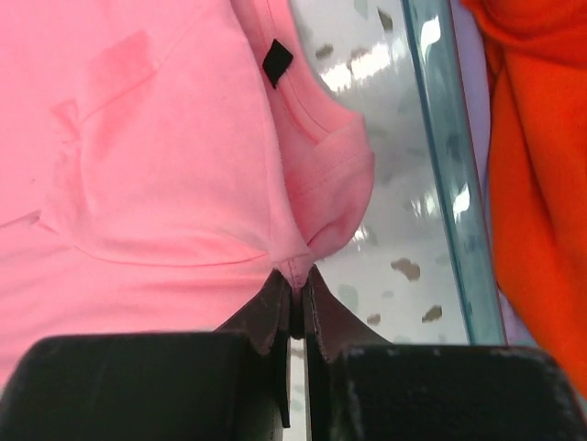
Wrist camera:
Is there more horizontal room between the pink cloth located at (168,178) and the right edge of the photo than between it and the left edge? yes
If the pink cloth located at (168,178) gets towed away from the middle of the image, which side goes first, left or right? left
